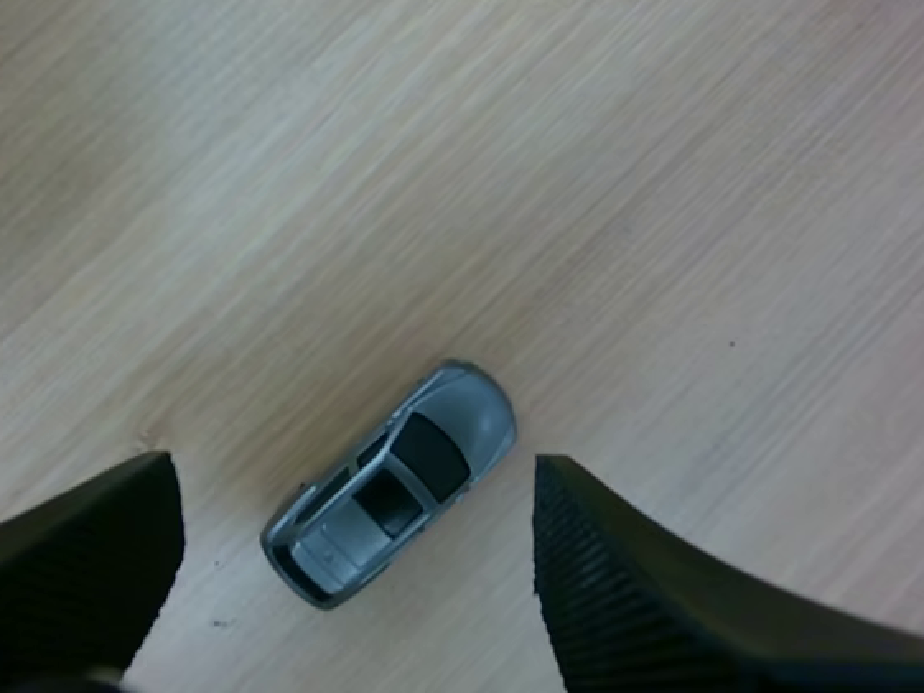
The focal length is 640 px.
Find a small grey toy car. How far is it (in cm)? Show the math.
Pixel: (387, 486)
Endpoints: (286, 582), (497, 385)
Size in the image = sqrt((497 - 286)^2 + (582 - 385)^2) = 289 px
Real size ≈ 6.6 cm
Depth = focal length * real size / size in the image = 640 * 6.6 / 289 = 14.6 cm
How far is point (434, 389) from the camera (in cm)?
14.9
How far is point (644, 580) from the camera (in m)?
0.072
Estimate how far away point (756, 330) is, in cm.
17.1
